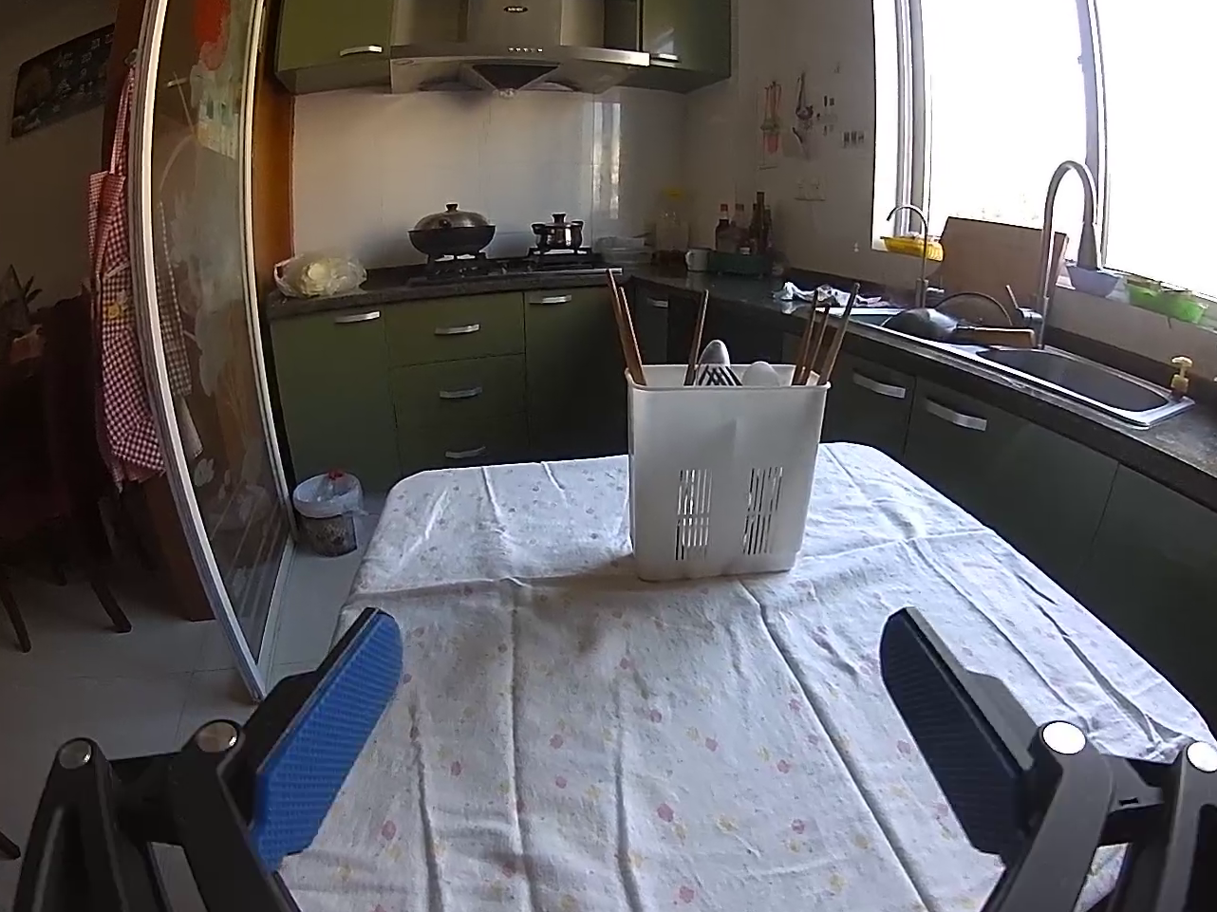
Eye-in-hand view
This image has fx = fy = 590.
<question>Which is the more faraway one, the white flowered cloth or the white plastic utensil holder?</question>
<answer>The white plastic utensil holder</answer>
<question>distance between the white flowered cloth at pixel (x=645, y=781) and the white plastic utensil holder at pixel (x=726, y=471)? Answer in centimeters.</question>
<answer>22.2 cm</answer>
<question>Please work out how wide the white plastic utensil holder is. Answer in centimeters.</question>
<answer>13.7 cm</answer>
